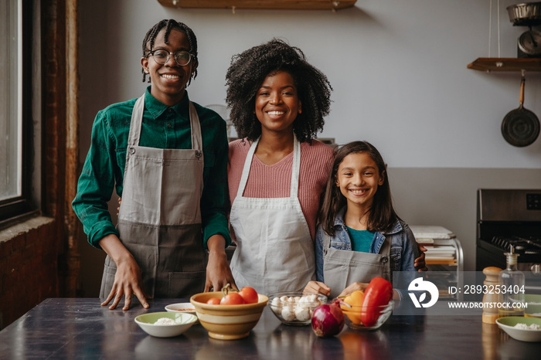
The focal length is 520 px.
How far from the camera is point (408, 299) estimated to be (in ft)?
4.58

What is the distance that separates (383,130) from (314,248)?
1.71 metres

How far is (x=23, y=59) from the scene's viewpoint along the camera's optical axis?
2596 millimetres

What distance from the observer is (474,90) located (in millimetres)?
3277

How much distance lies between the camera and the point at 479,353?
3.52 feet

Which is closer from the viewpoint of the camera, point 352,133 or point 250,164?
point 250,164

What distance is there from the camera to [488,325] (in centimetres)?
126

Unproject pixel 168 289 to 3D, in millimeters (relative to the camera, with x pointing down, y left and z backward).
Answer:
(332, 311, -1591)

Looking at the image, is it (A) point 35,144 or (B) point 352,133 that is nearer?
(A) point 35,144

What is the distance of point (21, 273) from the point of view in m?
2.30

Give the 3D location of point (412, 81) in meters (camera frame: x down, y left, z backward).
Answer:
(-0.62, -0.89, -3.27)

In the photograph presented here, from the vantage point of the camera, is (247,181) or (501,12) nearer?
(247,181)

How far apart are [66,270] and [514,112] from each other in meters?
2.84

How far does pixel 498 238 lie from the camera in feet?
10.3

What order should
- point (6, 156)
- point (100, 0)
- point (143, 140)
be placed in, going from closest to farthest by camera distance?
point (143, 140) → point (6, 156) → point (100, 0)

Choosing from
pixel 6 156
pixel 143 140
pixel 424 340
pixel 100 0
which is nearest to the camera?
pixel 424 340

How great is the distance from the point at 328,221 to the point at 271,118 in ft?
1.28

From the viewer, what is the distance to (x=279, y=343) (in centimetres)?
112

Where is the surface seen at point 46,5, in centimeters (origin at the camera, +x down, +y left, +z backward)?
(-93, 118, -277)

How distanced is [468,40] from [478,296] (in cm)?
222

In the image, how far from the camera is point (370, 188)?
1.72 m

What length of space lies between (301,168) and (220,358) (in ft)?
2.83

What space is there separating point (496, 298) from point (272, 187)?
0.78 m
